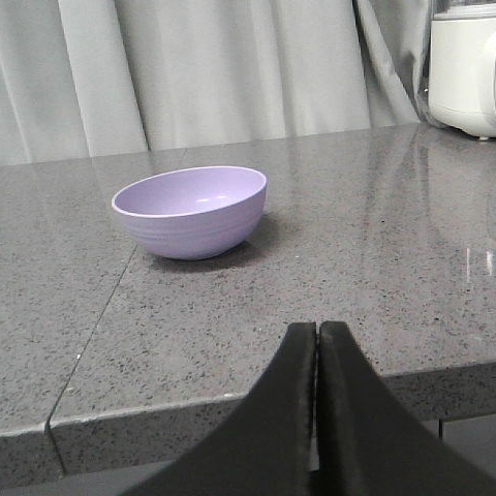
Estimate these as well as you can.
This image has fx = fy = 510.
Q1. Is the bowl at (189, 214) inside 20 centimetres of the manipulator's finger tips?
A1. No

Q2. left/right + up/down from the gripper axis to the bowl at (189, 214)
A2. Left 9.7 centimetres / down 5.8 centimetres

